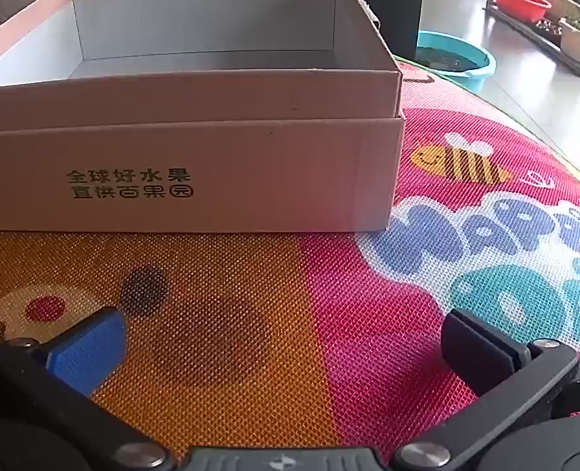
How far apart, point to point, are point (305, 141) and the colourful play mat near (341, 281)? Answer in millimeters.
51 millimeters
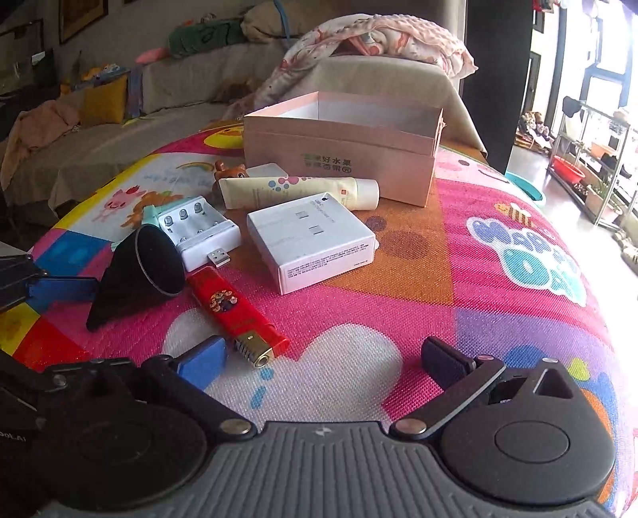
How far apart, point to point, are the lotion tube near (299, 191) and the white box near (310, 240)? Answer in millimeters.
67 millimeters
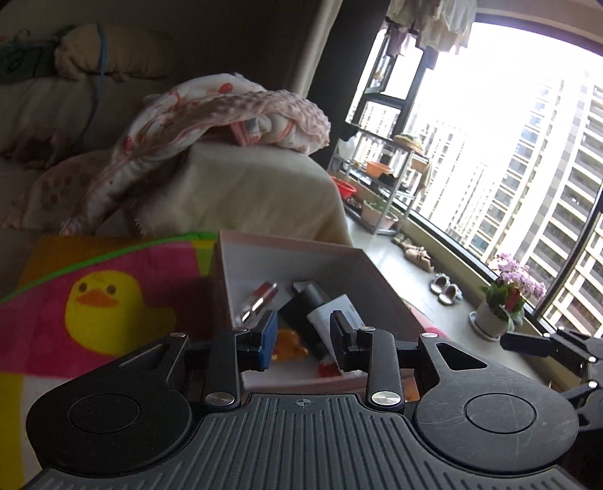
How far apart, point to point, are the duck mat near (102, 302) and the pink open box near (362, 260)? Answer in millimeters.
321 millimeters
